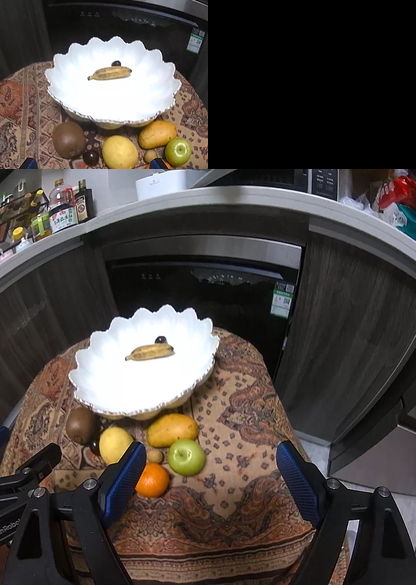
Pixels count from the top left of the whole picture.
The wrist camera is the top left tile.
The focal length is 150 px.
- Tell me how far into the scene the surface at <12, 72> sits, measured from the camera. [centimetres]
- The depth is 53.1 centimetres.
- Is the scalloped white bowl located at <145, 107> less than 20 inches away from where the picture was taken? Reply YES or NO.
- YES.
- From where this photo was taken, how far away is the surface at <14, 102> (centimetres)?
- Maybe 33.8 centimetres.
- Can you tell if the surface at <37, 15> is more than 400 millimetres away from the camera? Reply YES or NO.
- YES.
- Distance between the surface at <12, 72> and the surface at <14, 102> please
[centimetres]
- Looks like 25.5 centimetres.
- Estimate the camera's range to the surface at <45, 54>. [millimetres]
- That's 688 millimetres.
